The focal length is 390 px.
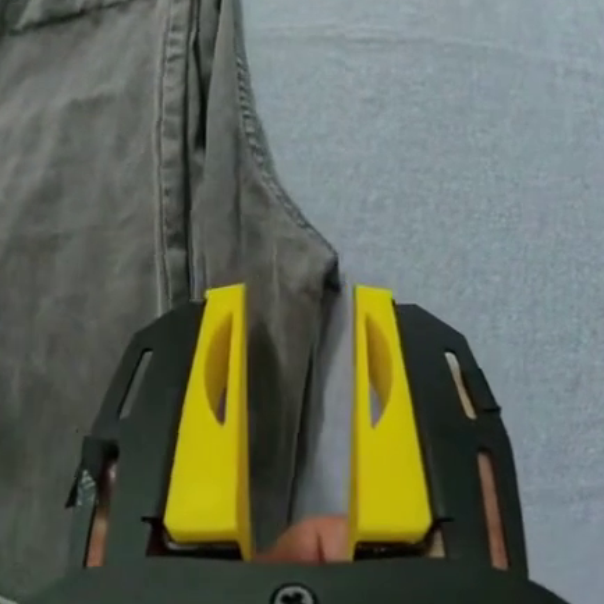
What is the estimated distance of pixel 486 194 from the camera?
0.628ft

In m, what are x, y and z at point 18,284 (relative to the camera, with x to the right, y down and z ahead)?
(-0.164, -0.011, 0.190)

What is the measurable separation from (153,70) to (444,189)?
18.0 cm

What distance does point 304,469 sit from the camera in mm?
179

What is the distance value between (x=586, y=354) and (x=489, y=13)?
22.9 centimetres

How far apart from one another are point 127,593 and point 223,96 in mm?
212

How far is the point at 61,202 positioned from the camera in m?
0.194

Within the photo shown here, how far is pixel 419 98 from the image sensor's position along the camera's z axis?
201mm

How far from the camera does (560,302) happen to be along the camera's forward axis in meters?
0.182

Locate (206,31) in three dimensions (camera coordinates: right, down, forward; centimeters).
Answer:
(-5.7, -16.3, 19.8)

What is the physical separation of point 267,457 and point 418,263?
119mm

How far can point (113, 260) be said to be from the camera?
0.620 feet

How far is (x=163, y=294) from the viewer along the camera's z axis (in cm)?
16.9

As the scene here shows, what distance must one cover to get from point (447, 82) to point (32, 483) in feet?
1.107

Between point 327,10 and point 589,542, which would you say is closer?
point 589,542

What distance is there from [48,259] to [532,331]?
0.265 meters

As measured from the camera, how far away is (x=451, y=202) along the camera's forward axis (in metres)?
0.192

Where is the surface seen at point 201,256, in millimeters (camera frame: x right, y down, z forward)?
(-47, -21, 178)

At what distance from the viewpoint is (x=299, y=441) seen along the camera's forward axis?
18.1cm
